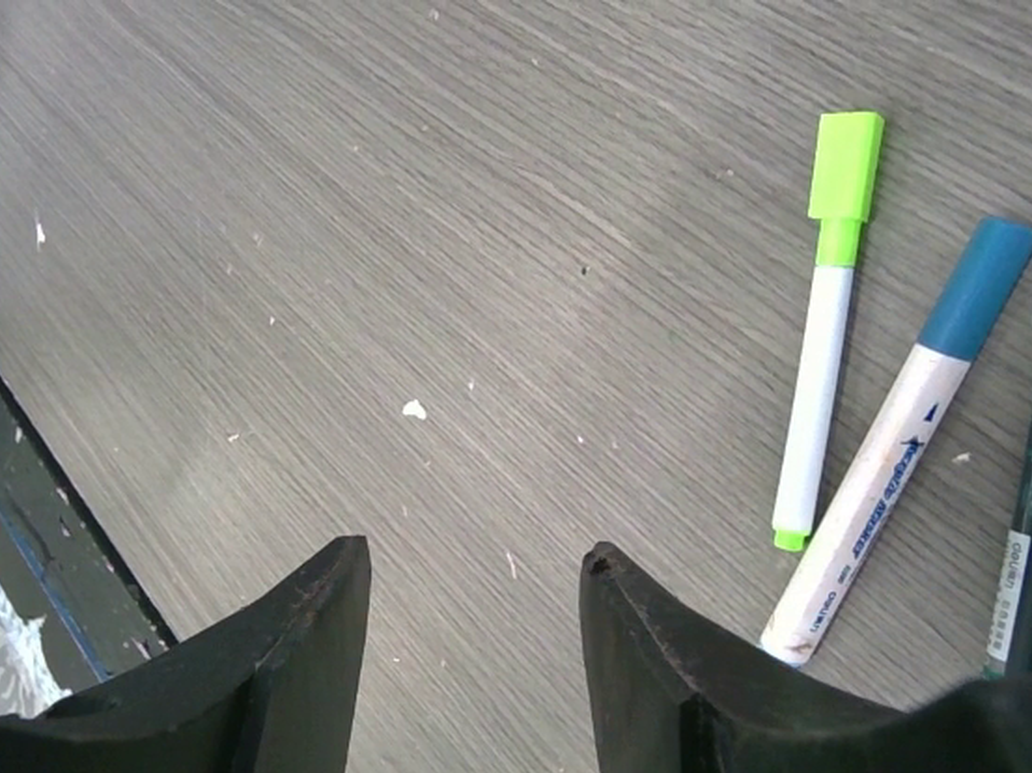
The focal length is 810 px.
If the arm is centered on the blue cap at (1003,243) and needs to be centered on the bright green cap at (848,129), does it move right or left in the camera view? left
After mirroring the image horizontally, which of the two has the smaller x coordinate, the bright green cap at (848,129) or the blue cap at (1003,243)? the blue cap
